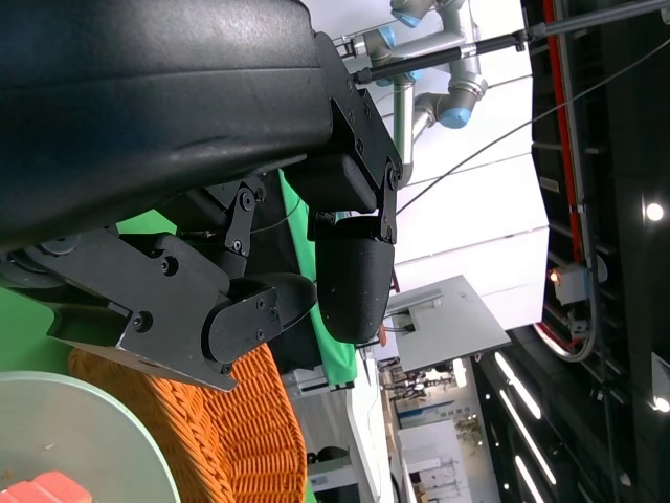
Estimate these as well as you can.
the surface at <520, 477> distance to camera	481.0 centimetres
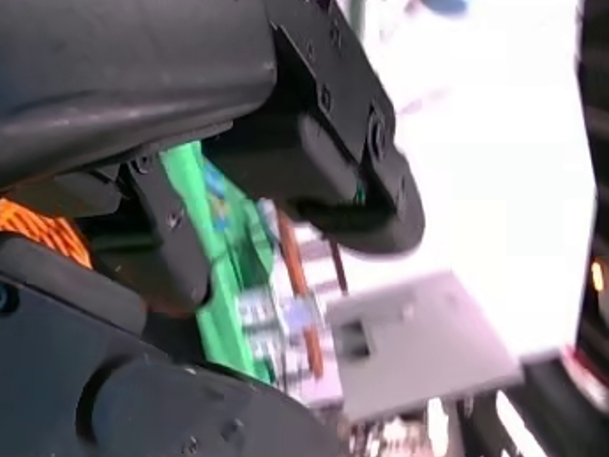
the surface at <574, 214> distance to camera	209.6 centimetres
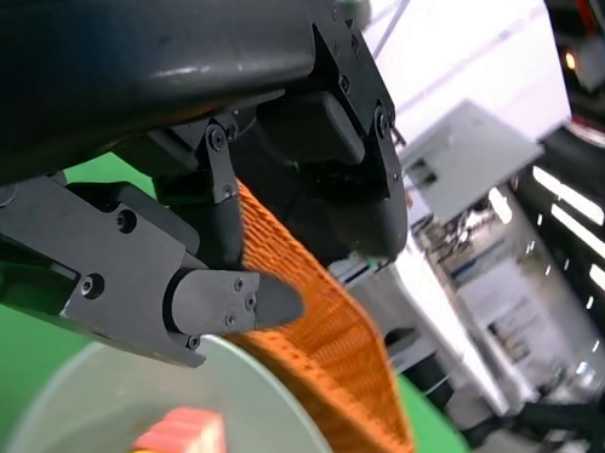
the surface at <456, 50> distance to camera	191.4 centimetres
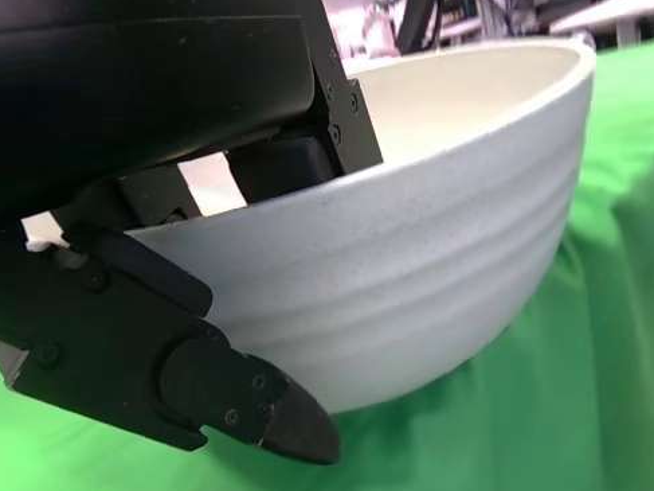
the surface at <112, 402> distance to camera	9.5 centimetres
